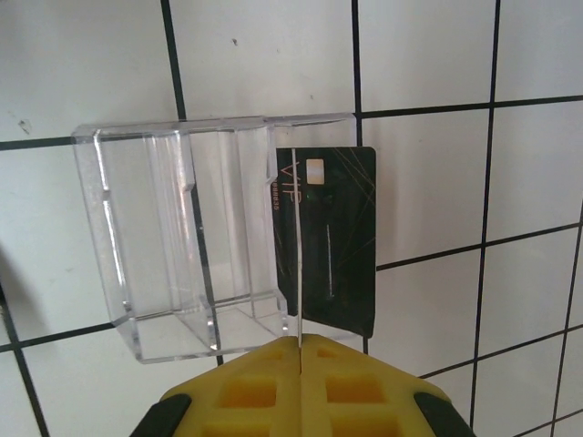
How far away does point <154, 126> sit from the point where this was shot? 18.0cm
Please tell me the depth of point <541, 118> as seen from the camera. 25.4cm
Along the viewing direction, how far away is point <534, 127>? 25.4cm
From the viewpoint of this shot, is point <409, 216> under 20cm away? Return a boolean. False
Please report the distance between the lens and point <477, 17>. 22.0cm
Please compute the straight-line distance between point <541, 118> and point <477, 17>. 8.9cm
